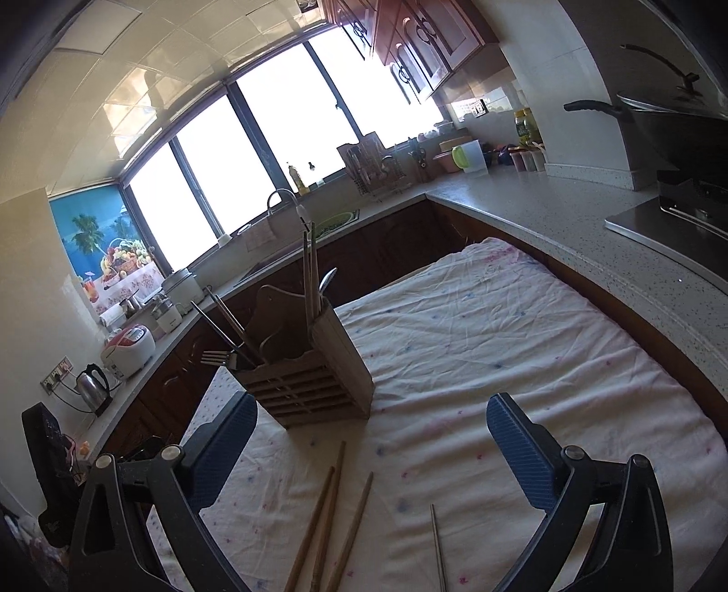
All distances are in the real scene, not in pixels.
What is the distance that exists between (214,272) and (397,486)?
87.24 inches

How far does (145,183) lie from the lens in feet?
5.677

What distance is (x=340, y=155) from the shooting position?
1.537 m

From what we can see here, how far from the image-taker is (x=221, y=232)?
6.609ft

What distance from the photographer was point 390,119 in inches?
65.84

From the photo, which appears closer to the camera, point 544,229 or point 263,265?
point 544,229

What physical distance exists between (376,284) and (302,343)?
1131 millimetres

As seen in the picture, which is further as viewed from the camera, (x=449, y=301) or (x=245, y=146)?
(x=245, y=146)

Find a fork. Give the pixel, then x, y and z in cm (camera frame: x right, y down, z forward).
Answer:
[219, 359], at (-19.8, 6.1, 32.7)

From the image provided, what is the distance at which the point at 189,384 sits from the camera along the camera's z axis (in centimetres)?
121.0

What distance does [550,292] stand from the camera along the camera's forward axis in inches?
14.04

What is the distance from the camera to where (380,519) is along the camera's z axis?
21.1 centimetres

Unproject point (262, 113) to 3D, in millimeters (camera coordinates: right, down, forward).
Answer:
(-815, -1509, 1613)

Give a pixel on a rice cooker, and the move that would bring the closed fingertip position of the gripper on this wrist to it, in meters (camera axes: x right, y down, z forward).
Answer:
[130, 349], offset (-1.162, 0.140, 0.851)

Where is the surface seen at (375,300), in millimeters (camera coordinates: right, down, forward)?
(11, -25, 589)

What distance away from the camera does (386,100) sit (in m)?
1.602

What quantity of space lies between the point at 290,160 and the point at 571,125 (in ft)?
6.070

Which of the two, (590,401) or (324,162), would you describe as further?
(324,162)

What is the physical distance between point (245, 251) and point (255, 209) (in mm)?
362

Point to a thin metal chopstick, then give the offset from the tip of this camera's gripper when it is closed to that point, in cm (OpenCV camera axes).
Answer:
[438, 547], offset (5.5, 15.5, 3.5)
